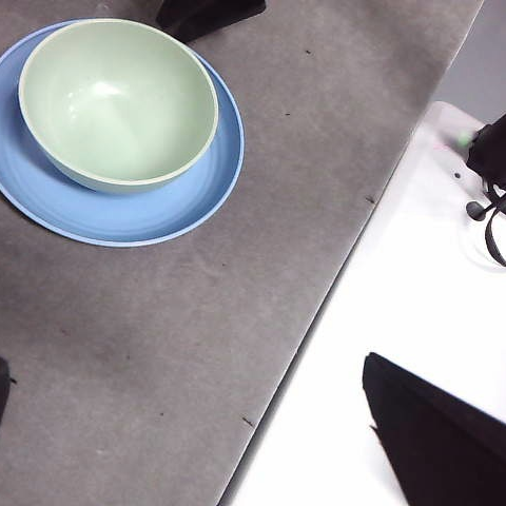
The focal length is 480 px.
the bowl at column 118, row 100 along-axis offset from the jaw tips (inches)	12
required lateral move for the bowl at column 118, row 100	left
